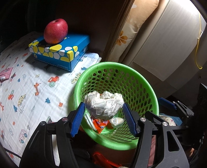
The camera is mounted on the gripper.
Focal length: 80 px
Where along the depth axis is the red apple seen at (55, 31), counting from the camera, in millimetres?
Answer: Roughly 161 mm
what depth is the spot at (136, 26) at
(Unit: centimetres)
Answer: Roughly 42.4 cm
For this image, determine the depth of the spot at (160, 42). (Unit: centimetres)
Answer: Roughly 37.7 cm
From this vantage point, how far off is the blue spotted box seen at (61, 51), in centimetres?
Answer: Roughly 18.7 cm
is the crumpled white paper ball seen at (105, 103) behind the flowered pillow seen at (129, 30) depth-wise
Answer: No
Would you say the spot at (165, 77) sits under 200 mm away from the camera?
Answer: No
